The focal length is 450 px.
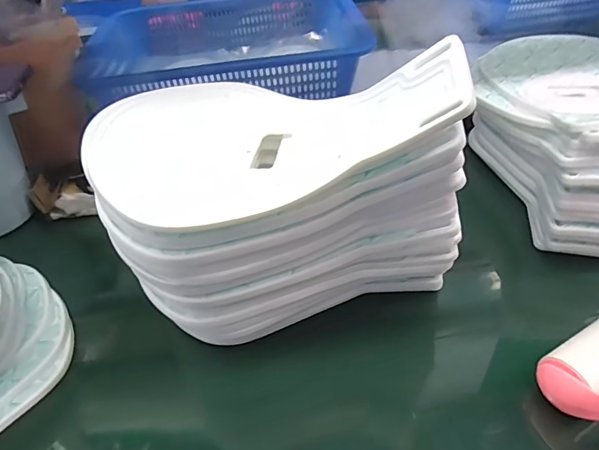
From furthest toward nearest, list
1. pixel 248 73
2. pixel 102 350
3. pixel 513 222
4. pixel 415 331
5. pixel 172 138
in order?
pixel 102 350 > pixel 248 73 > pixel 513 222 > pixel 415 331 > pixel 172 138

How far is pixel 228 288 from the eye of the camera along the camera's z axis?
318mm

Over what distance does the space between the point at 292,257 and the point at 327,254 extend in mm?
29

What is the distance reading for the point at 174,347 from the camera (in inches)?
16.96

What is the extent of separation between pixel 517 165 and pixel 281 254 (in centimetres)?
30.9

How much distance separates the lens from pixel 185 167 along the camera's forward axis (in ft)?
1.01

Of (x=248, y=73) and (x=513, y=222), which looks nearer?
(x=513, y=222)

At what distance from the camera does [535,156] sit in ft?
1.46

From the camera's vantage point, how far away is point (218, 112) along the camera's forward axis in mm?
352

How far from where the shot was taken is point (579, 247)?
0.41 meters

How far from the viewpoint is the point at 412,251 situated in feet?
1.10

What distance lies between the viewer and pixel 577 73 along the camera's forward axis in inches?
19.31

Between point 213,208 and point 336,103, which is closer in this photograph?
point 213,208

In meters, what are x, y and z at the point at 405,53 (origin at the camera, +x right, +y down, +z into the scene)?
(0.191, -0.310, 0.815)

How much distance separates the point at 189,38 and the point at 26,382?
623 mm

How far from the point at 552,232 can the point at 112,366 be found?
649 mm

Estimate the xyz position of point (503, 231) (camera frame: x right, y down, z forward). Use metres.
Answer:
(0.244, 0.008, 0.540)

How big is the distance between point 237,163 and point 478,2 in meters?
0.75

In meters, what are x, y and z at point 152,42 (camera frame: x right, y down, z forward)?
(-0.249, -0.310, 0.768)

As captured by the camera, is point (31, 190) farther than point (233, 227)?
Yes

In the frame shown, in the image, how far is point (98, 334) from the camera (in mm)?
707

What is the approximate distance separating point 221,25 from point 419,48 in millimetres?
355

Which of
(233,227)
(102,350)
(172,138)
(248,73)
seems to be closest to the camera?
(233,227)
